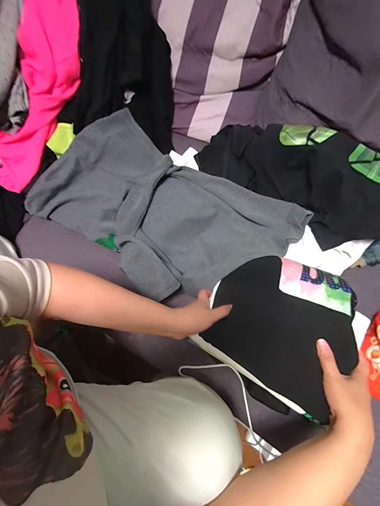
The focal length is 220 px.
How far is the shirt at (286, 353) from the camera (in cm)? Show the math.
Opposite edges: (213, 295), (357, 365)
True span ≈ 29.7 cm
Apparent span = sqrt((357 - 213)^2 + (365 - 295)^2) = 160 px
Distance = focal length * true span / apparent span = 220 * 29.7 / 160 = 40.8 cm
